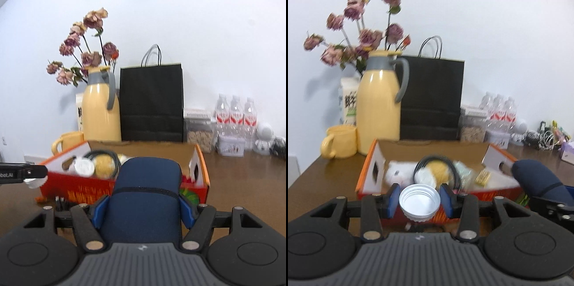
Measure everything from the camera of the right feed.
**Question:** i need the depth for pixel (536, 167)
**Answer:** From the viewpoint of this photo, pixel (536, 167) is 19.4 cm away.

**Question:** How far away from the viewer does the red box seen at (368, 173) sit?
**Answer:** Looking through the camera, the red box seen at (368, 173) is about 25.7 cm away.

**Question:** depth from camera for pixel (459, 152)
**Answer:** Measured from the camera, pixel (459, 152) is 45.5 cm away.

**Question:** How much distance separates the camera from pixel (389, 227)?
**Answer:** Pixel (389, 227) has a depth from the camera of 21.8 cm.

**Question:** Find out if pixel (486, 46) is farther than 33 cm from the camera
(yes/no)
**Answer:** Yes.

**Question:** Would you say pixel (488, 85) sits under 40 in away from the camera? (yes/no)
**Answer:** Yes.

